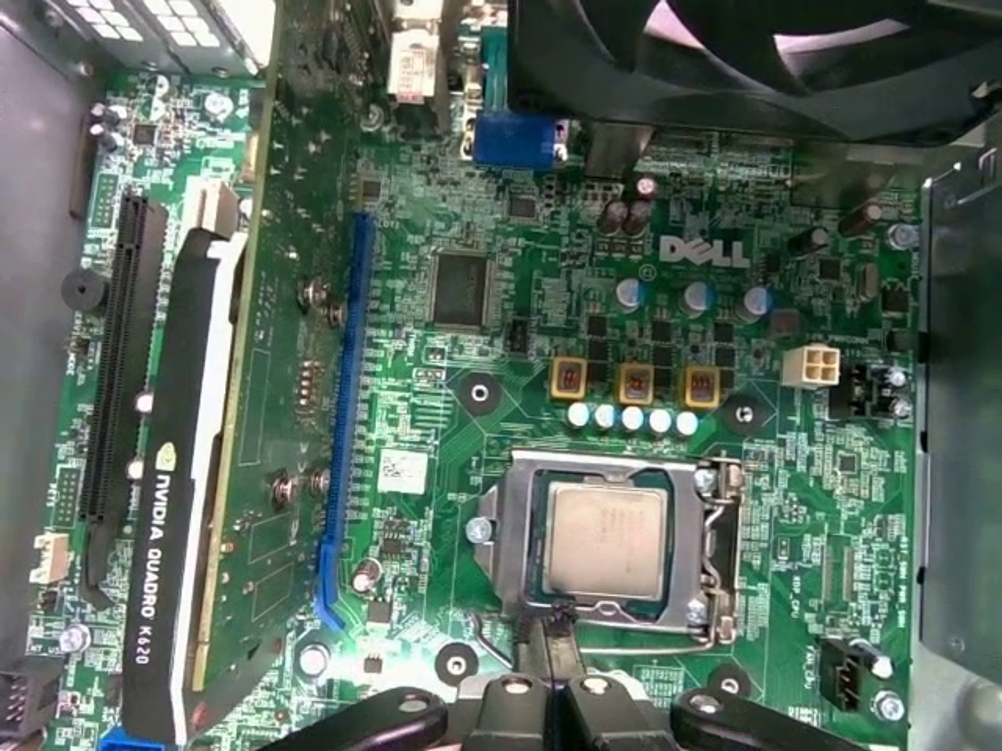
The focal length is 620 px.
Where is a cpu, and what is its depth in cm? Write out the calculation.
Position in the image: (608, 537)
Edges: (545, 537), (664, 545)
Apparent size = √((664 - 545)² + (545 - 537)²) = 119 px
True size ≈ 3.2 cm
Depth = focal length × true size / apparent size = 620 × 3.2 / 119 = 16.7 cm
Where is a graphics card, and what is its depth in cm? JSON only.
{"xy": [188, 468], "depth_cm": 10.4}
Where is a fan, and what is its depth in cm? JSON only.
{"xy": [750, 64], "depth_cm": 12.1}
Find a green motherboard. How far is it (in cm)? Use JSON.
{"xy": [517, 235], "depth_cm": 18.1}
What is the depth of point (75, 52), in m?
0.174
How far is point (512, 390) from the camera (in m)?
0.177
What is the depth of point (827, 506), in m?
0.174
